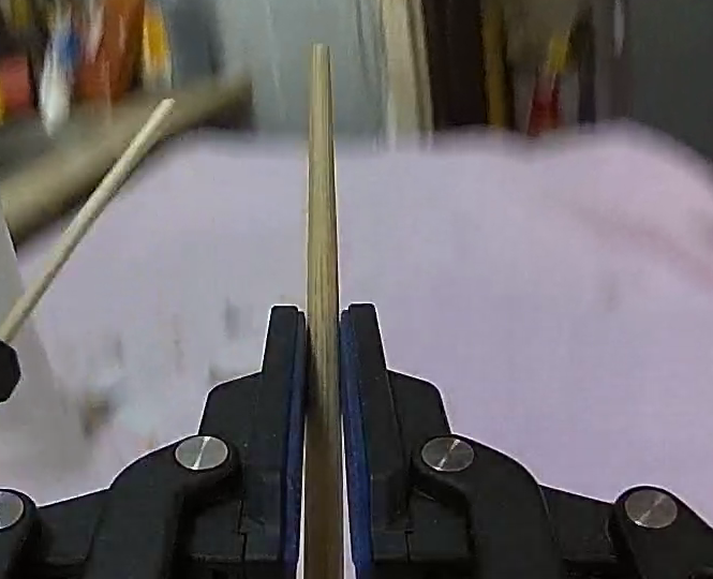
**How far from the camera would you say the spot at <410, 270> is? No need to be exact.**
Looks like 39 cm.

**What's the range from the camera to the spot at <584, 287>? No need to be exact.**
The spot at <584, 287> sits about 35 cm away.

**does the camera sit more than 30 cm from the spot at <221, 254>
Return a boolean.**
True

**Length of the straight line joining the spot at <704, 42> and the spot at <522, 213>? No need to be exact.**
Somewhere around 90 cm.

